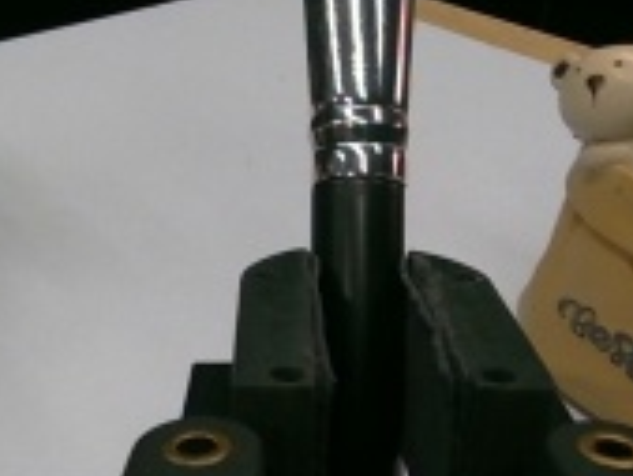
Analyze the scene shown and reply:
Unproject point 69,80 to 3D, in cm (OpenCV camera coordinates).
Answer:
(-13.9, -8.8, 46.1)

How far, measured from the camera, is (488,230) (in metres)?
0.33

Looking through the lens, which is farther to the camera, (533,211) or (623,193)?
(533,211)

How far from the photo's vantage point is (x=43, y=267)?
0.995 ft

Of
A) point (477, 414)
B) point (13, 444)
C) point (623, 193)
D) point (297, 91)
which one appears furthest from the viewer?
point (297, 91)

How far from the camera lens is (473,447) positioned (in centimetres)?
7.0

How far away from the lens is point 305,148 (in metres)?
0.39

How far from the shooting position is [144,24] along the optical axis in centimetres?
54.5

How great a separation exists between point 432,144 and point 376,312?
1.037 ft

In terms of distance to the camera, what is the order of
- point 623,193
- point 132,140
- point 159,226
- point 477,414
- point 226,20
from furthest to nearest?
point 226,20 → point 132,140 → point 159,226 → point 623,193 → point 477,414

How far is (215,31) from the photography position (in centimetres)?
53.3

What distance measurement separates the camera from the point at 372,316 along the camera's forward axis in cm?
8.8

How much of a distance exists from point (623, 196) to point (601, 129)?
1.7cm

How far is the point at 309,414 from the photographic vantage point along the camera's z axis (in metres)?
0.07

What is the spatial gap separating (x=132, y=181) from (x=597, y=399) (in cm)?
21.9

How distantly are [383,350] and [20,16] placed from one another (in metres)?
1.19

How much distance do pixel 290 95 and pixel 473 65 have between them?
0.380ft

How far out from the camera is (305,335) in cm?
7.5

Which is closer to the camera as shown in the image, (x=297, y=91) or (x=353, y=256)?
(x=353, y=256)

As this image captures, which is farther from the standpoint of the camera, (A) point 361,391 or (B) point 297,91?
(B) point 297,91

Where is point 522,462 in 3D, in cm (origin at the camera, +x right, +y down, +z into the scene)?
(1.8, 2.0, 7.1)

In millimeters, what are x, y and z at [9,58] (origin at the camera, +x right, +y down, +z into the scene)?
(-184, -107, 489)
